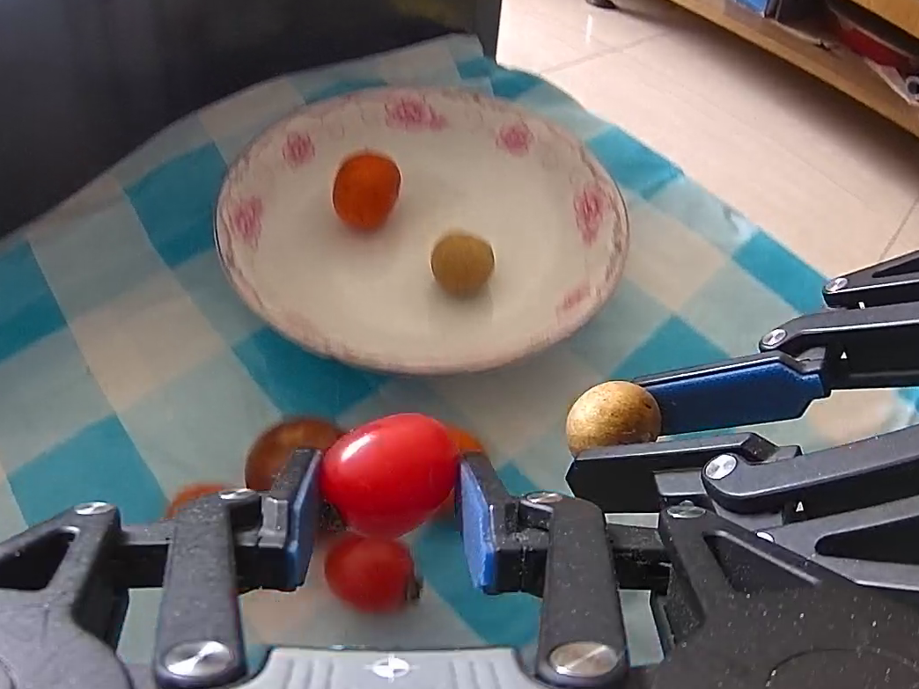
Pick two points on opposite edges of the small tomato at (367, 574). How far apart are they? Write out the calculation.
Actual size ≈ 3.0 cm
Edge pixels: (324, 569), (417, 581)
Size in the image = sqrt((417 - 324)^2 + (581 - 569)^2) = 94 px
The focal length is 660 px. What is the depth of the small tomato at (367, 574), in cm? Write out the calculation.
Depth = focal length * actual size / size in the image = 660 * 3.0 / 94 = 21.1 cm
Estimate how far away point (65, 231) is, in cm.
30.0
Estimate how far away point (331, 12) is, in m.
0.343
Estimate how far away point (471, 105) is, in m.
0.338
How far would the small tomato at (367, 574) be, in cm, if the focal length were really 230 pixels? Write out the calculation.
Depth = focal length * actual size / size in the image = 230 * 3.0 / 94 = 7.3 cm
